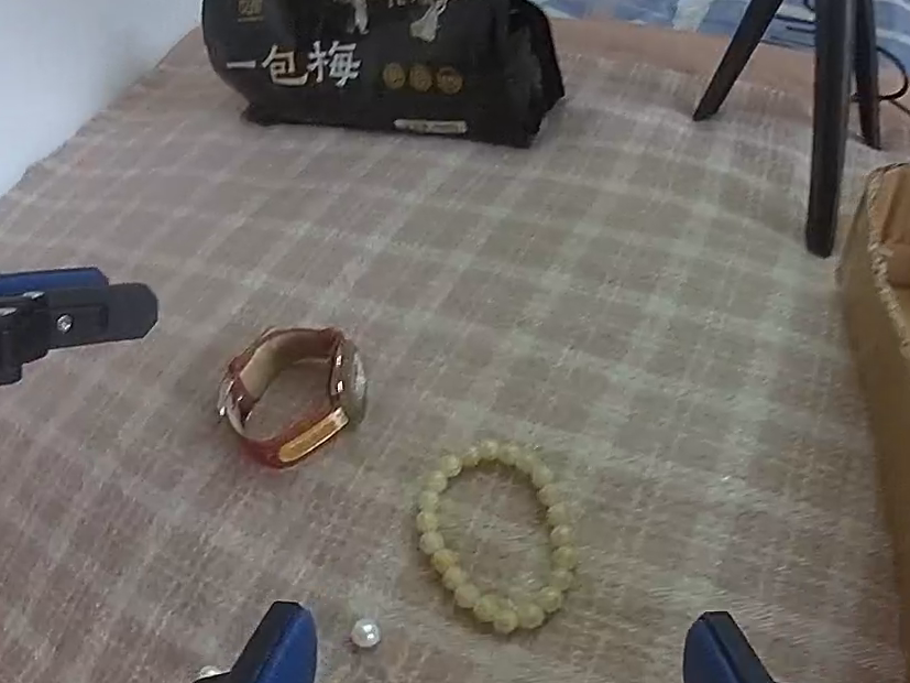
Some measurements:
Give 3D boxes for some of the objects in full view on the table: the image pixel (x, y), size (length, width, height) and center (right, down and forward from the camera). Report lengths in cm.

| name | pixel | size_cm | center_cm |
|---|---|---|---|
| red wristwatch | [248, 376] | [5.7, 5.5, 1.9] | [-6.4, 1.9, 26.0] |

